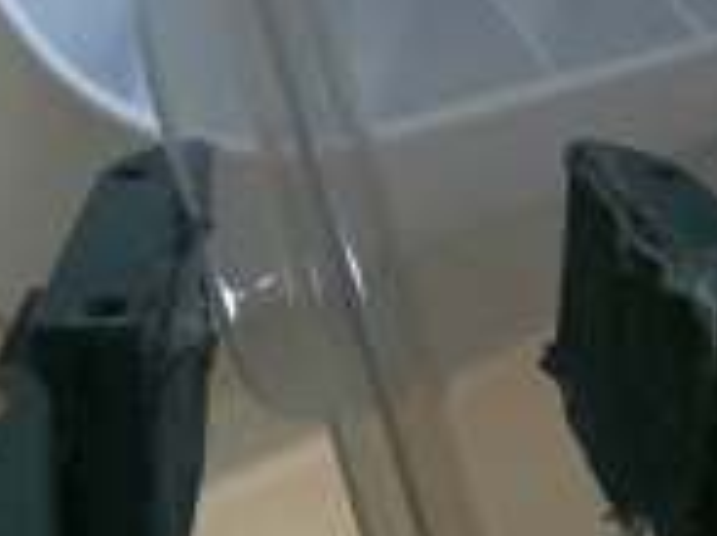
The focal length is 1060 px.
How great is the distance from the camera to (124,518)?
0.08m

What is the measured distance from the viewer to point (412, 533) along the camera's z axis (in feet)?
0.33

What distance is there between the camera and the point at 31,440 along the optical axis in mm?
66

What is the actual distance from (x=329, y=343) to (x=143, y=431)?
0.03m

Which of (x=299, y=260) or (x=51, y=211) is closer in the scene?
(x=299, y=260)

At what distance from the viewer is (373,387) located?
0.10m

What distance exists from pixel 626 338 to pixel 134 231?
0.138 feet

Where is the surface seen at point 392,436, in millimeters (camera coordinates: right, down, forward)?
(3, 15, 100)

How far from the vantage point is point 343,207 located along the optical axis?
0.10 metres

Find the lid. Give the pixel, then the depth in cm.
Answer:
[343,372], 10.1 cm

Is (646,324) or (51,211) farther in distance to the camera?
(51,211)

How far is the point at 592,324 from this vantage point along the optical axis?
0.10 m

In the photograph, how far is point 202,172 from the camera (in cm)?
10.3

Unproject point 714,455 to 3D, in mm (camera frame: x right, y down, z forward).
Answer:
(25, 13, 78)

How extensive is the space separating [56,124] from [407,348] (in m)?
0.08

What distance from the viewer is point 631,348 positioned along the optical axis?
9.0cm
